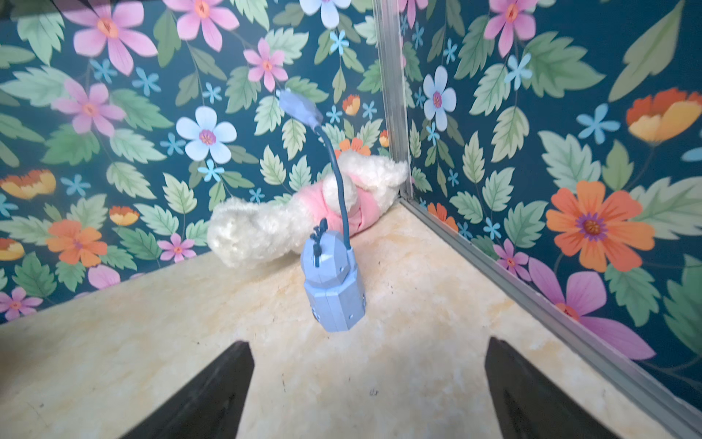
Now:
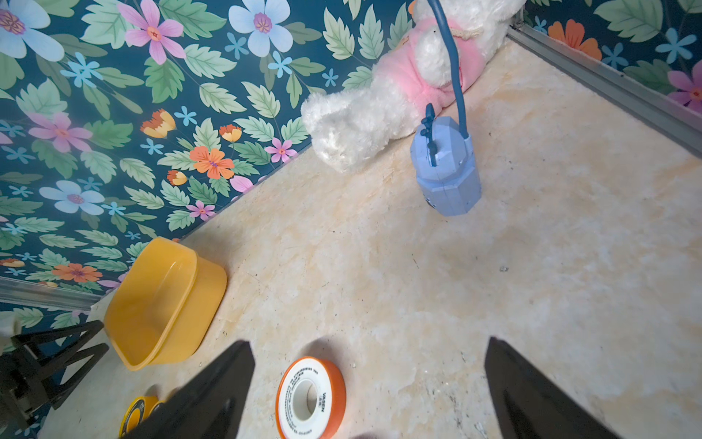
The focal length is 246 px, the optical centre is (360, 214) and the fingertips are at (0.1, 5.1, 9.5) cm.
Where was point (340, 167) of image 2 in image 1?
[228, 259]
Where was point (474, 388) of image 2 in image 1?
out of view
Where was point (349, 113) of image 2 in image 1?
[255, 214]
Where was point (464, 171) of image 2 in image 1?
[346, 280]
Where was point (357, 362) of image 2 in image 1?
out of view
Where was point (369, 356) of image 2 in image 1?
out of view
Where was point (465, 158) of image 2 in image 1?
[347, 268]
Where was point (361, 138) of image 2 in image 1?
[259, 236]
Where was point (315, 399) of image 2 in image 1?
out of view
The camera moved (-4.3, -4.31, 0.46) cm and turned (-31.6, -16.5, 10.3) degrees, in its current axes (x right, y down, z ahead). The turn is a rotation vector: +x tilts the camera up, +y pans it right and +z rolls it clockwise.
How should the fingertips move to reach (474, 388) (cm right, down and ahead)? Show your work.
In image 1: out of view, so can't triangulate
Depth by eye ~ 20.3 cm
Right of the camera ~ 9.3 cm
Down from the camera ~ 13.4 cm
Offset = (right, down, depth) - fingertips = (9.3, 13.4, 20.3) - (0.1, 5.1, 9.5) = (9.2, 8.3, 10.8) cm
Between the fingers? no
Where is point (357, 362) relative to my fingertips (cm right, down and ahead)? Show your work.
In image 1: out of view, so can't triangulate
Depth by eye ~ 25.8 cm
Right of the camera ~ -0.3 cm
Down from the camera ~ 14.5 cm
Offset = (right, down, depth) - fingertips = (-0.3, 14.5, 25.8) - (0.1, 5.1, 9.5) = (-0.4, 9.4, 16.3) cm
Between the fingers? no
